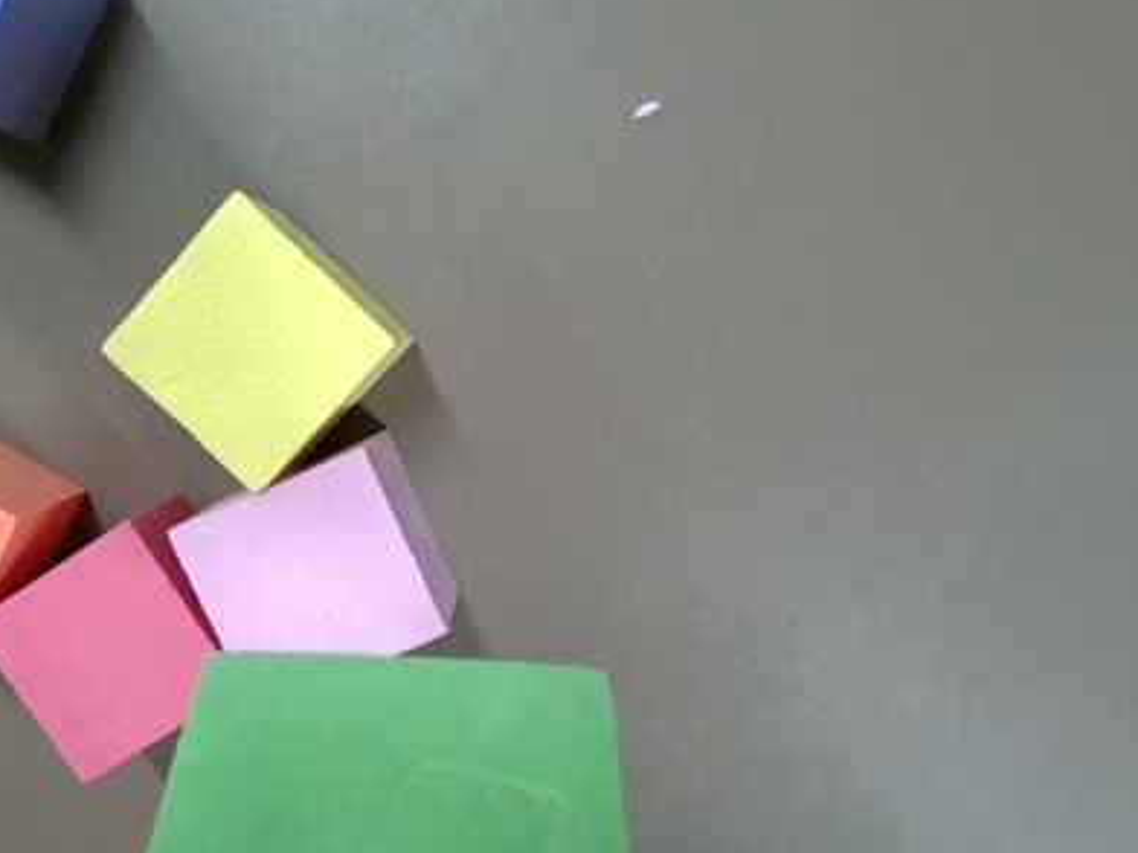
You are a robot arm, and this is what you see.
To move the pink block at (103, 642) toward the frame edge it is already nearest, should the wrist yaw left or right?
right
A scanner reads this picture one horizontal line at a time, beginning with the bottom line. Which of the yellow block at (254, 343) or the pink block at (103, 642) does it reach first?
the pink block
